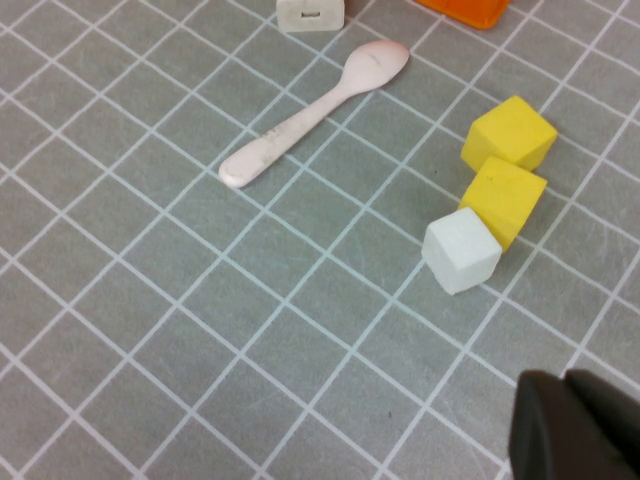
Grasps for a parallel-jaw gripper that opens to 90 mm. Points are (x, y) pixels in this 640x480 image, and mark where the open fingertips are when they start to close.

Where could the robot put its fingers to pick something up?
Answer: [[404, 286], [505, 229]]

